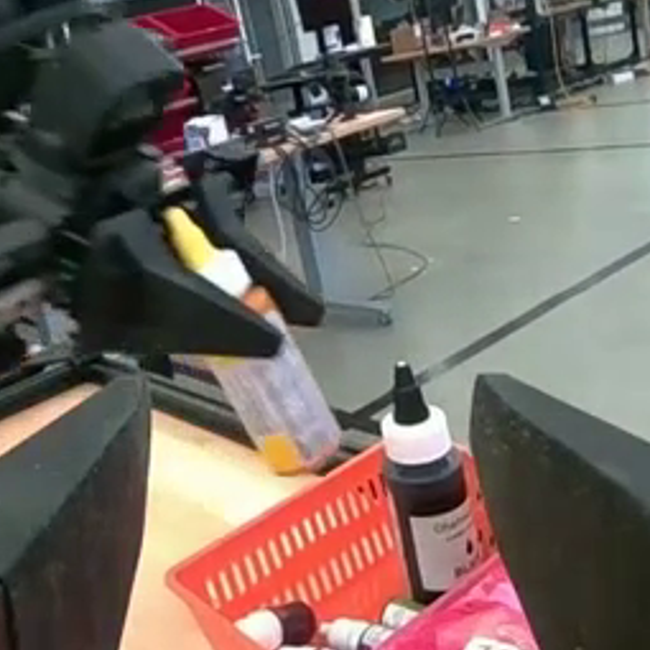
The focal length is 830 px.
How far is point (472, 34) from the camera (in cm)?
579.4
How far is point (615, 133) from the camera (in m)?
5.226
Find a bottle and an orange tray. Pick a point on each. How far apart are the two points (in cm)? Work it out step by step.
Bottle: pixel (424, 480), depth ~ 33.7 cm
Orange tray: pixel (312, 554), depth ~ 38.1 cm
Difference in the image plane ~ 6.2 cm
Depth difference = 38.1 - 33.7 = 4.4 cm
Straight-line distance = sqrt(difference in the image plane**2 + depth difference**2) = sqrt(6.2**2 + 4.4**2) = 7.6 cm
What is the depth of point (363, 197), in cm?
520.4
